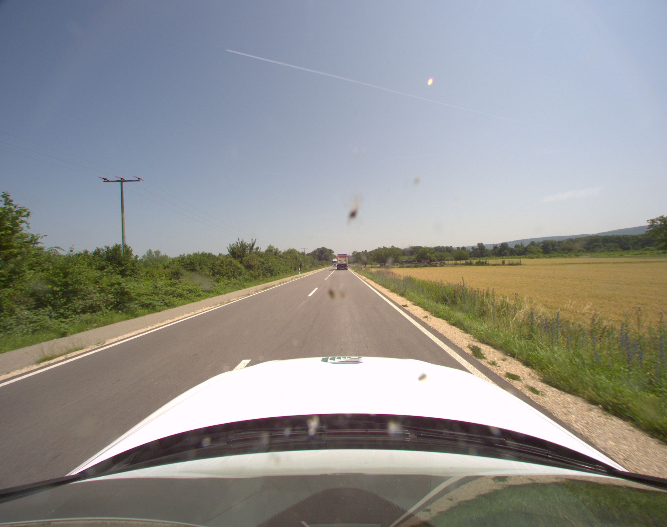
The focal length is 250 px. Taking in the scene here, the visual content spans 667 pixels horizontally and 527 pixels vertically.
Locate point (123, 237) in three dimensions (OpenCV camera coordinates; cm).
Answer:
(-2282, -261, 2658)

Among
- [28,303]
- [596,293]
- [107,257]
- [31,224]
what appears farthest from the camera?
[107,257]

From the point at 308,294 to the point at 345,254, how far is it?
53031 mm

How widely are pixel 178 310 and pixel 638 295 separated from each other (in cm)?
2150

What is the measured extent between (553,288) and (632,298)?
14.3 feet

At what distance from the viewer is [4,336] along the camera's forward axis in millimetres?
6754

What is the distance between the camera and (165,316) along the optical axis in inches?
381

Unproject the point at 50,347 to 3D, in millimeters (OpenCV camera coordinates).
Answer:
(-7299, 2128, 6336)

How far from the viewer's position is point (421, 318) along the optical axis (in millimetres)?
7012

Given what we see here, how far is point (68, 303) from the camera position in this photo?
886cm

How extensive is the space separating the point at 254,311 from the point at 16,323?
6.45 m

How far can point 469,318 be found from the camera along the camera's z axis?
23.0 ft

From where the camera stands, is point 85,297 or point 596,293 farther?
point 596,293

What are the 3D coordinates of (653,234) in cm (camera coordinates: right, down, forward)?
(8782, -766, 6948)

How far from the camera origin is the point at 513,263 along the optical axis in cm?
6037

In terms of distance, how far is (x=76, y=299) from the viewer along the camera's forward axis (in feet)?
29.8

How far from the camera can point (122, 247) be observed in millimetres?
24994

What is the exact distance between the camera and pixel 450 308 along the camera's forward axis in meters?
8.33

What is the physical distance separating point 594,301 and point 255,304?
14351 millimetres

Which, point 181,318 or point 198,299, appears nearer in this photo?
point 181,318

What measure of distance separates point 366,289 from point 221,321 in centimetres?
892

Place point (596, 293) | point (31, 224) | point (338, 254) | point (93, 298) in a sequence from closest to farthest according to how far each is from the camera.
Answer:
point (31, 224) → point (93, 298) → point (596, 293) → point (338, 254)

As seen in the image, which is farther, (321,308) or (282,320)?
(321,308)
